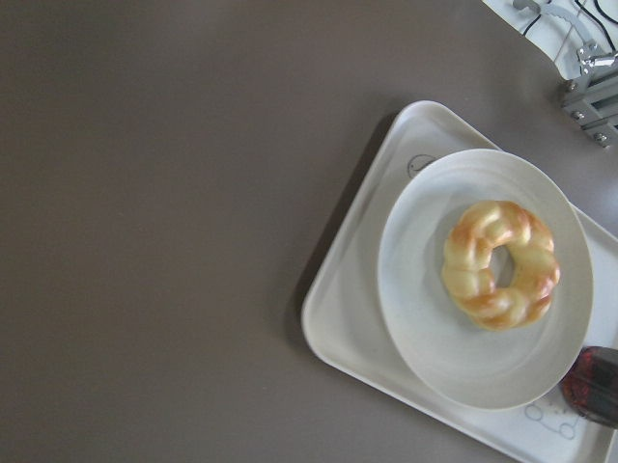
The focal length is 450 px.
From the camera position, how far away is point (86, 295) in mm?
272

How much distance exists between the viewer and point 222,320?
11.98 inches

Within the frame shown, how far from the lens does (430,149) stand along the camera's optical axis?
1.265 ft

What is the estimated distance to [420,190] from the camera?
36.8 cm

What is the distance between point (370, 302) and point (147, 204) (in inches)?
7.01

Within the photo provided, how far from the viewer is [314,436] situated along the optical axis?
32.5 cm

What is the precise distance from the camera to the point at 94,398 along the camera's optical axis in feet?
0.893

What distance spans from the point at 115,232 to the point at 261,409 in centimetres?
15.4

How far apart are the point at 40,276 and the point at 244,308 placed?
126mm

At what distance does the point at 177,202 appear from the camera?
0.971 feet

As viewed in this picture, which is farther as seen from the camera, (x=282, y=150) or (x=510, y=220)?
(x=510, y=220)

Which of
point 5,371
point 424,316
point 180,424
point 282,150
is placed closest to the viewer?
point 5,371

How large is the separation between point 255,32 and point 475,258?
0.795 ft

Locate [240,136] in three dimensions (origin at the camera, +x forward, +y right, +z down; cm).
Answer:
(31.6, -4.8, -6.9)

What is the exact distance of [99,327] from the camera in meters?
0.275

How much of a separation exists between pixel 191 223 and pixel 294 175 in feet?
0.271

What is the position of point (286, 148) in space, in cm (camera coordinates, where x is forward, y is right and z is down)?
(32.9, -1.7, -6.3)

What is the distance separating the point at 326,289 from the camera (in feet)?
1.095

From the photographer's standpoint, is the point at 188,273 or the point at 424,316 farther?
the point at 424,316

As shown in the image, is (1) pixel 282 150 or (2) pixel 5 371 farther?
(1) pixel 282 150

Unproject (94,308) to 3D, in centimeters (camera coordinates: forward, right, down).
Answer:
(27.4, -13.1, 4.5)

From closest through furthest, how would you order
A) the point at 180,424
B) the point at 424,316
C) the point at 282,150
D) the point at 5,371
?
the point at 5,371, the point at 180,424, the point at 282,150, the point at 424,316

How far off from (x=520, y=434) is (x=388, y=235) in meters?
0.221
